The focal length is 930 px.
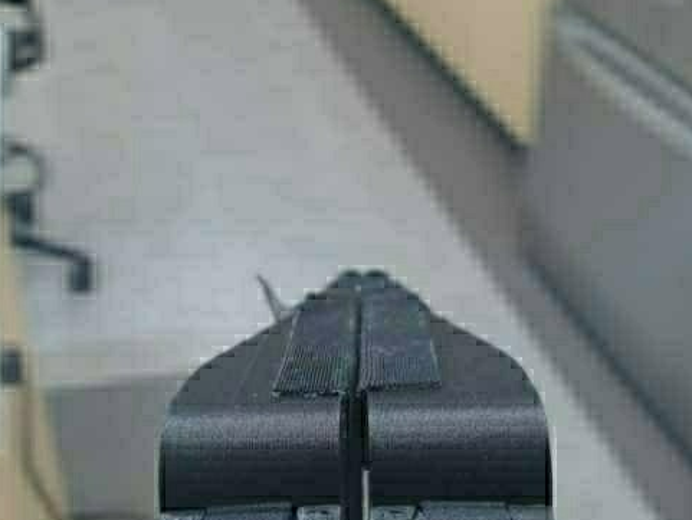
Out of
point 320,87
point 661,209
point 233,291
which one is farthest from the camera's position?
point 320,87

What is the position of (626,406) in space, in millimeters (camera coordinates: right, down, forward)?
(529, 278, 1724)

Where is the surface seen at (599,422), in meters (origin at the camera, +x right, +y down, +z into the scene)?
(0.469, 0.303, 1.698)

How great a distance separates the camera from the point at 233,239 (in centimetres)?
216.0

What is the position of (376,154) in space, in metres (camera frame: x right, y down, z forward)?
(0.080, -0.279, 2.457)

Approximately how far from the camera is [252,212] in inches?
88.26

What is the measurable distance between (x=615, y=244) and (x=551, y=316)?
0.818 feet

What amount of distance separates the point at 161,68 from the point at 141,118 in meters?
0.32

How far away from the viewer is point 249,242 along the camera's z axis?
214.3 cm

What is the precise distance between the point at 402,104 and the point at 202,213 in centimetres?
74.6

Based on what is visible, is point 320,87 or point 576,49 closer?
point 576,49

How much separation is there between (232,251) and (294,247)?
0.14 metres

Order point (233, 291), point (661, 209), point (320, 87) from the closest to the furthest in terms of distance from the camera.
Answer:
point (661, 209) < point (233, 291) < point (320, 87)

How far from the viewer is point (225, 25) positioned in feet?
10.12

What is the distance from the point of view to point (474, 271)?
2006 mm

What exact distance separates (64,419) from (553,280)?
1006mm

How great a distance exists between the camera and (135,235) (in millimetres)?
2173

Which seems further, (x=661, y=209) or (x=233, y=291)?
(x=233, y=291)

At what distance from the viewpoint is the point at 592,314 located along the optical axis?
182.8cm

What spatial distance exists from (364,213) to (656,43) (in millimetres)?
923

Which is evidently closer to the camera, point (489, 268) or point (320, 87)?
point (489, 268)

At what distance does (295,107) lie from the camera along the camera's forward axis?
8.693ft

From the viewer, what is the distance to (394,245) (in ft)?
6.93
